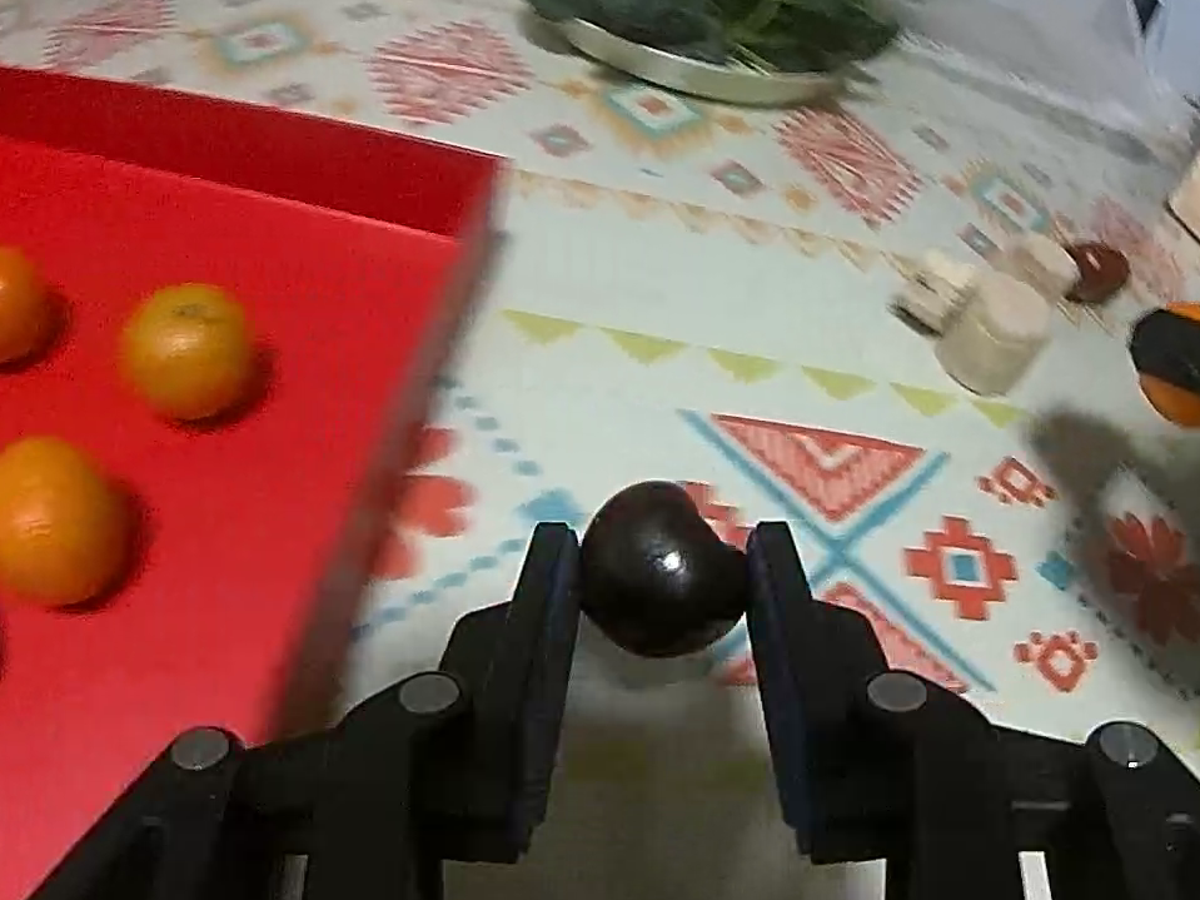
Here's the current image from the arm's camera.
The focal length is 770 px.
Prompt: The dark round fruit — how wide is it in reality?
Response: 2.8 centimetres

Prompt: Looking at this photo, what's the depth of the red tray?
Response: 20.7 centimetres

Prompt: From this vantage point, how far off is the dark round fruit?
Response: 11.0 centimetres

